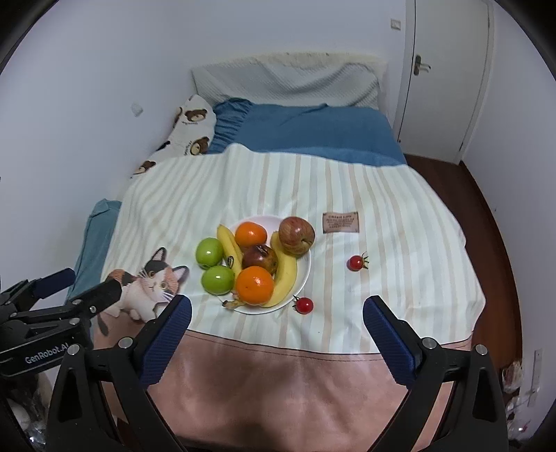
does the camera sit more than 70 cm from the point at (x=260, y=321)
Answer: No.
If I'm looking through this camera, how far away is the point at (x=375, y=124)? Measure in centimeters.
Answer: 112.8 cm.
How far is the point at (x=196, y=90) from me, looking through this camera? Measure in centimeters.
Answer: 135.7 cm.
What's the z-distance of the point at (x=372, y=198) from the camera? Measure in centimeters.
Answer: 42.9 cm.
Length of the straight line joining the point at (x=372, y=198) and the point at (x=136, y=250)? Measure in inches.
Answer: 21.3 in.
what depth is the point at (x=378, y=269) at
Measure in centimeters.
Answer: 34.3 cm.
